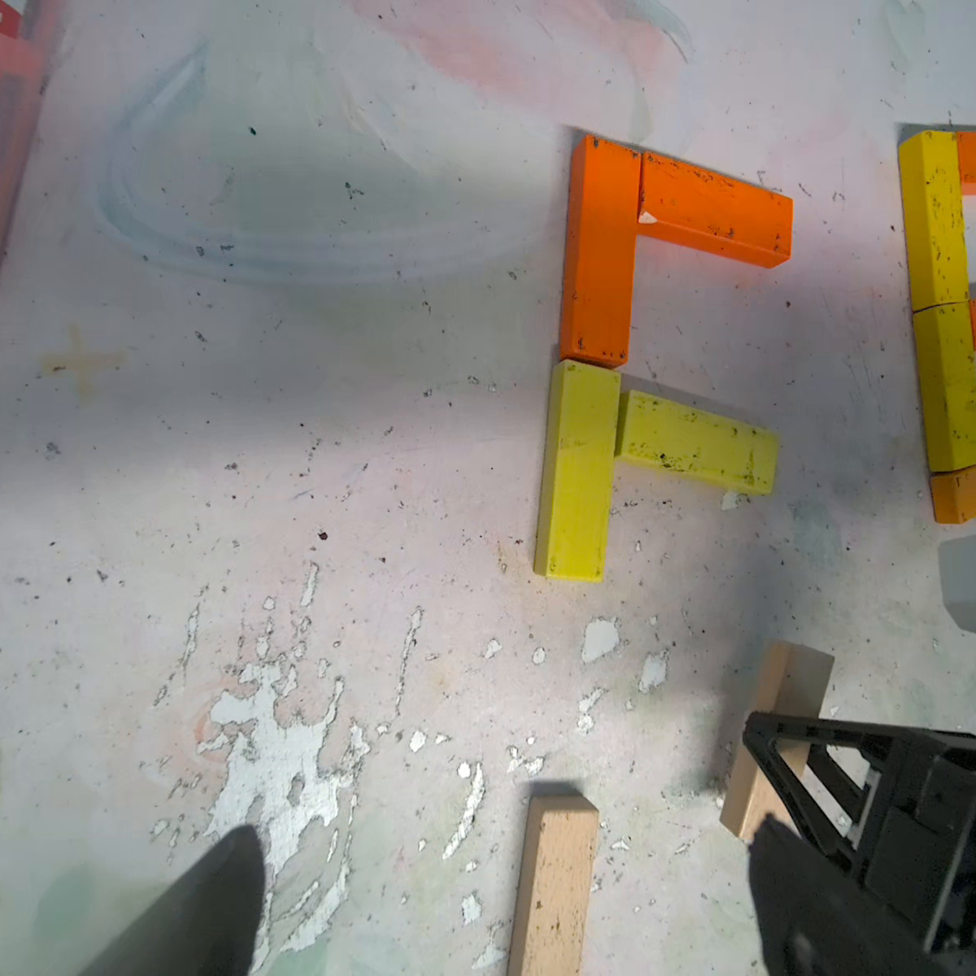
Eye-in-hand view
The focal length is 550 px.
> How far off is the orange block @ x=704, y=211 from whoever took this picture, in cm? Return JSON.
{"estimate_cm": 26.0}
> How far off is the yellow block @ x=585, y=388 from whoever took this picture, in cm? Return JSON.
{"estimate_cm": 24.0}
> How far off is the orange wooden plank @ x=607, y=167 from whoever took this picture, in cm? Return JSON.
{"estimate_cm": 24.2}
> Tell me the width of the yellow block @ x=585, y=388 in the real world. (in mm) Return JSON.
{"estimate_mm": 32}
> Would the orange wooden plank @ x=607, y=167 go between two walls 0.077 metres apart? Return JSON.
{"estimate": true}
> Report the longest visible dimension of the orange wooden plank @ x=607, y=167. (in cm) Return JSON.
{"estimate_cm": 9.3}
